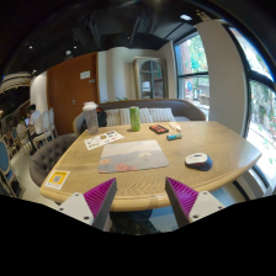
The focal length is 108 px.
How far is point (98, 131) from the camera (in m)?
0.709
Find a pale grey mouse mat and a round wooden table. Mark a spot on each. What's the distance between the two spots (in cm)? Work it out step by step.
Pale grey mouse mat: at (133, 155), depth ≈ 43.4 cm
Round wooden table: at (148, 182), depth ≈ 29.8 cm
Offset across the image ≈ 7.7 cm
Depth offset = 43.4 - 29.8 = 13.6 cm
Distance = √(offset across the image² + depth offset²) = √(7.7² + 13.6²) = 15.6 cm
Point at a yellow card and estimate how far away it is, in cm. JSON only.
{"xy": [57, 180], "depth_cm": 29.3}
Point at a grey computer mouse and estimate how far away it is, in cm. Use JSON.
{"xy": [199, 160], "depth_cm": 31.7}
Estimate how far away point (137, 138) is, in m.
0.586
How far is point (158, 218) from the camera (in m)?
0.785
